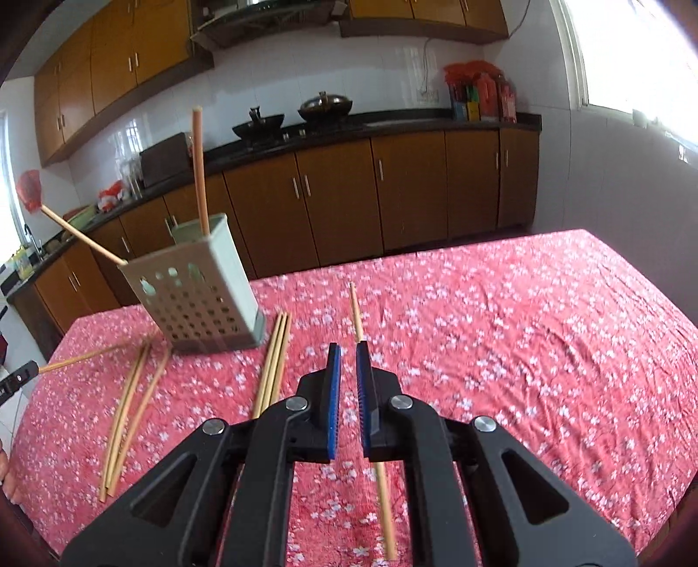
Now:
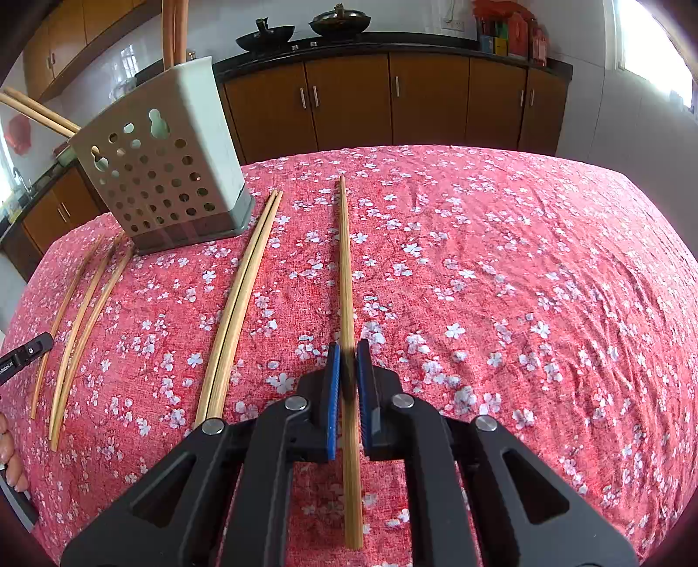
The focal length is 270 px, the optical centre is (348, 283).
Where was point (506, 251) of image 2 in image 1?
[446, 349]
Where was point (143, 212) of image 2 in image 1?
[184, 327]
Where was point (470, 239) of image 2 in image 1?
[419, 344]
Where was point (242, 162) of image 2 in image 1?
[243, 249]
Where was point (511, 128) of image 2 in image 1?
[490, 191]
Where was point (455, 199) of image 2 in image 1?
[412, 311]
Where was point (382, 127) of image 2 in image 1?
[370, 210]
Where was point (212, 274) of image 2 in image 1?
[242, 376]
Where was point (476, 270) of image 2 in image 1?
[421, 368]
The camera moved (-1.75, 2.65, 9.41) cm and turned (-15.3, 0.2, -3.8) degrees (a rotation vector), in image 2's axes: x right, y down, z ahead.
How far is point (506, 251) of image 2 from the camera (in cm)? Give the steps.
Same point in image 1: (446, 349)
Lens distortion: too large to triangulate
Depth by eye ≈ 16.7 cm
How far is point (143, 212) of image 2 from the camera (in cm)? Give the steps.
Same point in image 1: (184, 327)
Lens distortion: too large to triangulate
Depth by eye ≈ 17.4 cm
